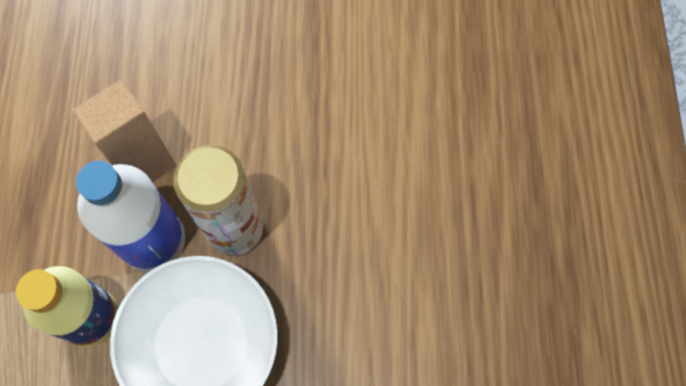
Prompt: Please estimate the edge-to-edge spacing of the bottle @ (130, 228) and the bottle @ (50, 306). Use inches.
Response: 1.2

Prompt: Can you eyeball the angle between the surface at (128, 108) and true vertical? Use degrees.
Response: 90

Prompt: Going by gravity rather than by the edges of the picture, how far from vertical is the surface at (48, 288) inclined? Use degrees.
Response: 90

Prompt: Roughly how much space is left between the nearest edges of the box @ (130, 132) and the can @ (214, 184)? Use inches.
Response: 2.3

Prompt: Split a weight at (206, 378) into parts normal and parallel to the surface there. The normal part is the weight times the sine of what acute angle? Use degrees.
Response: 90

